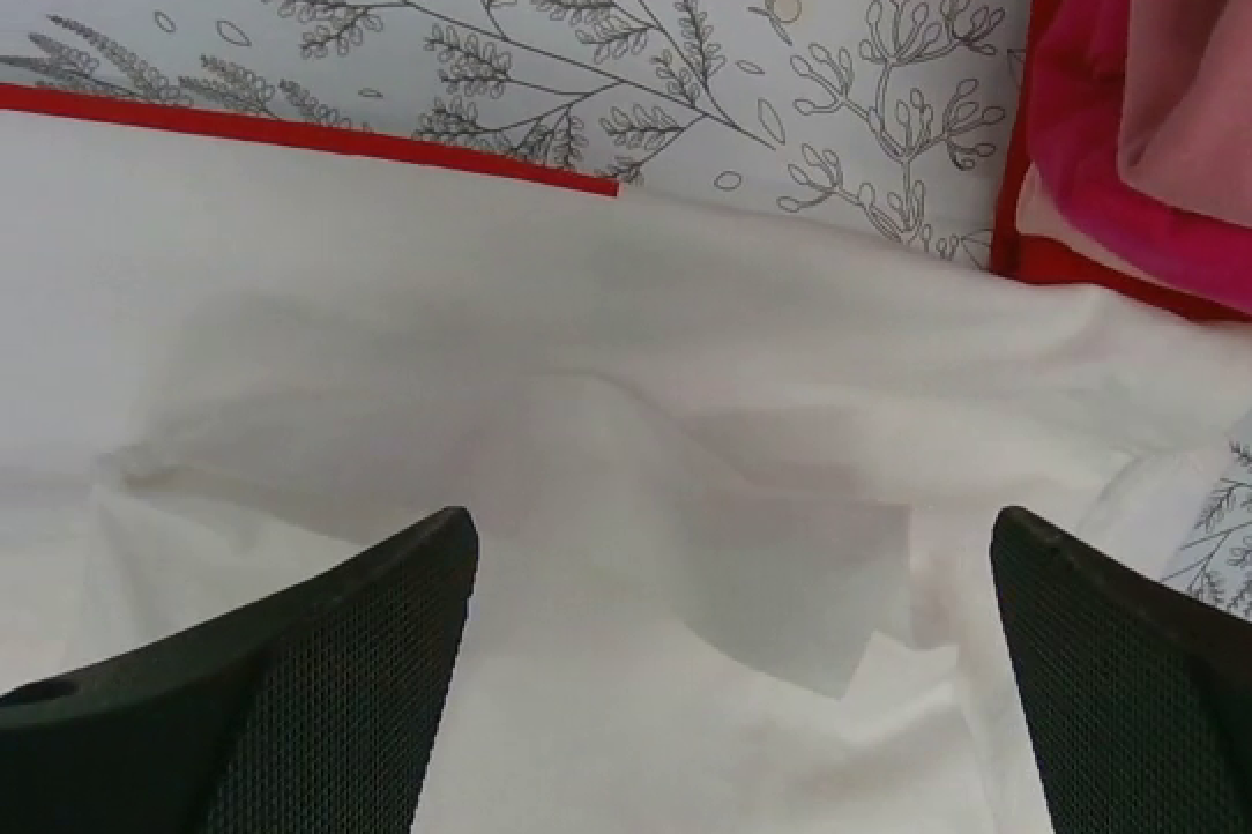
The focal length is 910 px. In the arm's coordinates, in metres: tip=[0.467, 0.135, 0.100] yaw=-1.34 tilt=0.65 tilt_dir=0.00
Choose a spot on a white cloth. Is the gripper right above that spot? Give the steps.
White cloth: at (735, 440)
Going straight down, the gripper lands at: (679, 408)
Error right in the image ≈ 0.014 m
Error up in the image ≈ -0.010 m
Image right, in the arm's axes = (cos(yaw), sin(yaw)) = (cos(-1.34), sin(-1.34)) = (0.229, -0.973)
Image up, in the arm's axes = (-sin(yaw), cos(yaw)) = (0.973, 0.229)
Move = error right × image right + error up × image up = 0.014 × (0.229, -0.973) + (-0.010) × (0.973, 0.229) = (-0.007, -0.016) m
New position = tip + move = (0.467, 0.135) + (-0.007, -0.016) = (0.460, 0.119) m
Distance to move = √((-0.007)² + (-0.016)²) = 0.017 m
Lined up (within 0.02 m)? 0.017 < 0.02, so yes
